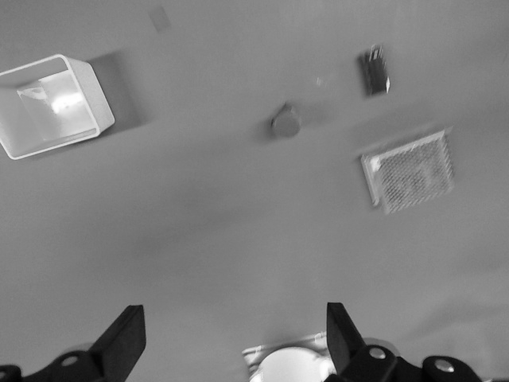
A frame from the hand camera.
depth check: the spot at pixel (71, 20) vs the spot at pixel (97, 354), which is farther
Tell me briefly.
The spot at pixel (71, 20) is more distant.
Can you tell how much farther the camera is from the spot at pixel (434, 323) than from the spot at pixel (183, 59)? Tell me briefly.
18.4 cm behind.
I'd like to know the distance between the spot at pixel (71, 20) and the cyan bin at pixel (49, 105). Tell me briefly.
approx 13.1 cm
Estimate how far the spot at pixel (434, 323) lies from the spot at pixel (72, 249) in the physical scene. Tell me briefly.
Around 73.8 cm, point to point.
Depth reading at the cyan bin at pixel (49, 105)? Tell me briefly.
47.7 cm, roughly.
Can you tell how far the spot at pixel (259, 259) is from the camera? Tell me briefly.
58.1 cm or so.
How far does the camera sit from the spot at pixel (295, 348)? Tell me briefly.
Maybe 66.1 cm.
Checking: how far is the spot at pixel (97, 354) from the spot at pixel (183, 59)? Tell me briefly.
Estimated: 42.8 cm.
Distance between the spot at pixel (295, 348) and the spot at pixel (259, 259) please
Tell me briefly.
23.9 cm or so.
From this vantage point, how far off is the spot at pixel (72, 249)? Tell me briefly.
I'd estimate 57.7 cm.
